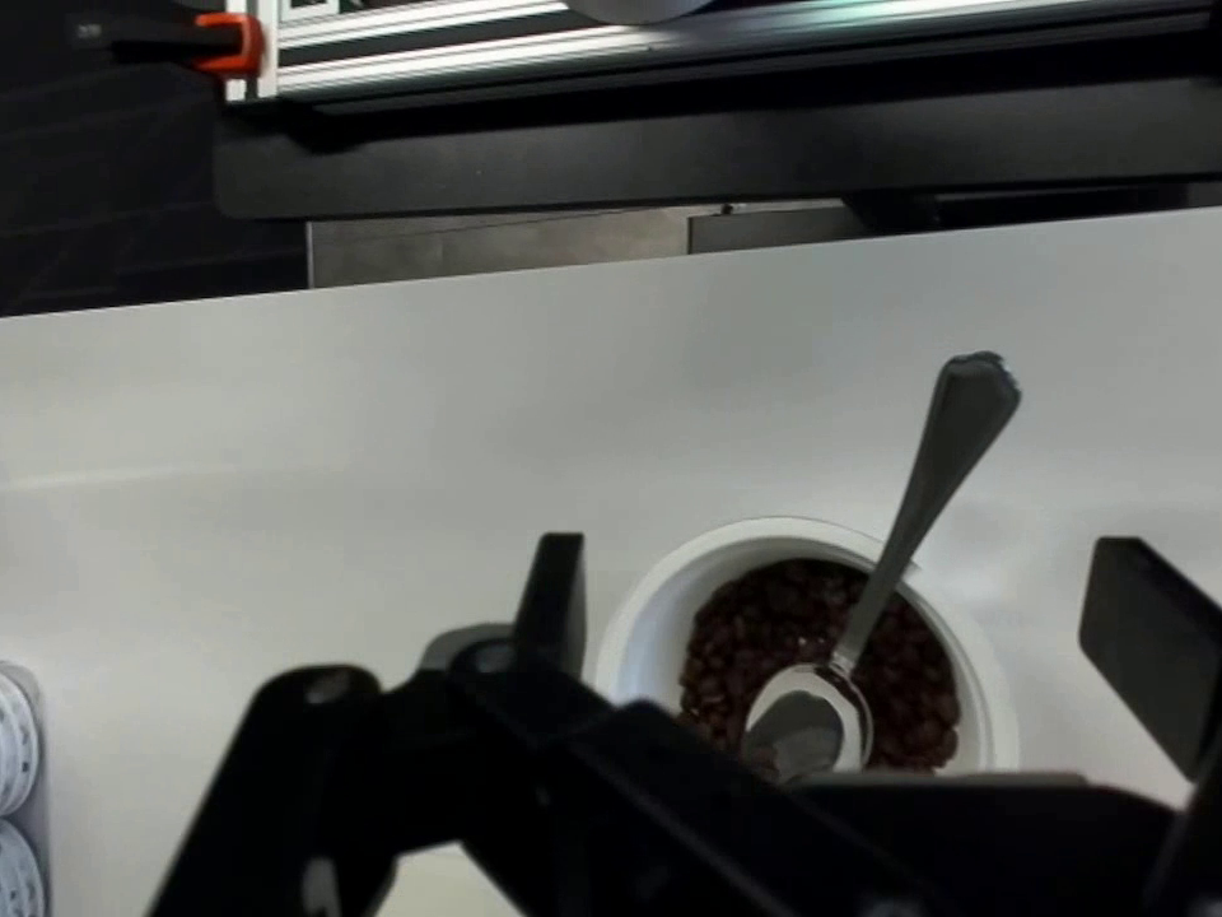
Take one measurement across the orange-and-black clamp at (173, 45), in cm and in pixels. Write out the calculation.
True span ~ 10.5 cm
Edge pixels: (73, 45), (262, 45)
Span in pixels = 262 - 73 = 189 px
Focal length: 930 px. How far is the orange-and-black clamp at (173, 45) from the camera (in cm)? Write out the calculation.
Depth = focal length * true span / span in pixels = 930 * 10.5 / 189 = 51.7 cm
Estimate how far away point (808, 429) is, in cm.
38.4
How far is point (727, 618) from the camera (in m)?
0.386
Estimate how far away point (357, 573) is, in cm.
48.4
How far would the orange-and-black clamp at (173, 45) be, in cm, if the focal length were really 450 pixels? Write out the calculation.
Depth = focal length * true span / span in pixels = 450 * 10.5 / 189 = 25.0 cm
